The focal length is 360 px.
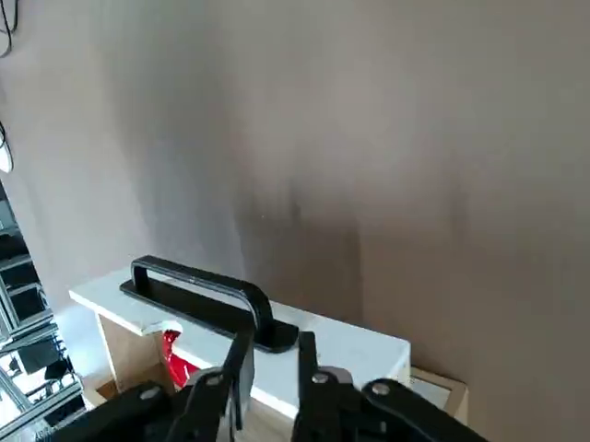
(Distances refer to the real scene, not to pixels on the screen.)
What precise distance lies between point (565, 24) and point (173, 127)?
41.9cm

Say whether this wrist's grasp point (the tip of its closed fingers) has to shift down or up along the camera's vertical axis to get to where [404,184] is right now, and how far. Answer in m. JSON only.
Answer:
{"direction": "up", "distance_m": 0.087}

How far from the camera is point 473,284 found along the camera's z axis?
0.295m

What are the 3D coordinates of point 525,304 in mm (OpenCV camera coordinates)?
(178, 64, 274)

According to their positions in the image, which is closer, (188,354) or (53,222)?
(188,354)

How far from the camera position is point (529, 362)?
0.286 metres

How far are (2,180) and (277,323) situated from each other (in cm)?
123.4

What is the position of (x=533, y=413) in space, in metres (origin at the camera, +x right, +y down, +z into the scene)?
(0.200, 0.161, 0.298)

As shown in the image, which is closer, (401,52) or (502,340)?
(401,52)

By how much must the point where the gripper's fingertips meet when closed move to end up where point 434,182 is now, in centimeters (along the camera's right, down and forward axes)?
(12.0, -8.7, 13.2)

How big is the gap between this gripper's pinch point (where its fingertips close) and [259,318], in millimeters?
78

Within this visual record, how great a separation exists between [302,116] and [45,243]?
0.996 metres

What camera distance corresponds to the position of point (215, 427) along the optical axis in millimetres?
86

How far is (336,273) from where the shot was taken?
382 mm

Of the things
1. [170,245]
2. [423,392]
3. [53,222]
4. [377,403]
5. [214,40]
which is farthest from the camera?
[53,222]

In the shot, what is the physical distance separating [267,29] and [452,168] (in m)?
0.214

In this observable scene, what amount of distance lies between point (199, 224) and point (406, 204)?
308 mm

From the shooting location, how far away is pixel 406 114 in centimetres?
28.5

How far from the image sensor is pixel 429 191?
0.962 feet

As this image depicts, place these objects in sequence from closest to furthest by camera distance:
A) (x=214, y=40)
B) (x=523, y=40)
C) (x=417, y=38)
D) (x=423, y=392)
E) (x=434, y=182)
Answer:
(x=523, y=40) < (x=417, y=38) < (x=434, y=182) < (x=423, y=392) < (x=214, y=40)

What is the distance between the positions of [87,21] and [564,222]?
0.643 m

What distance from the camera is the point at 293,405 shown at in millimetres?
180

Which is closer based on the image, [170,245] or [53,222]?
[170,245]

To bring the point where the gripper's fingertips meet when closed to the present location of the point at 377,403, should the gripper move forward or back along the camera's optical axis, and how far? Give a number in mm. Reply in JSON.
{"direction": "back", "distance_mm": 58}

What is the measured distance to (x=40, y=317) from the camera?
1.698 m

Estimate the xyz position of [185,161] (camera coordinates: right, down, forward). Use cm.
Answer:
(-15.0, -8.3, 48.4)

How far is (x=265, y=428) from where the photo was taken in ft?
1.066
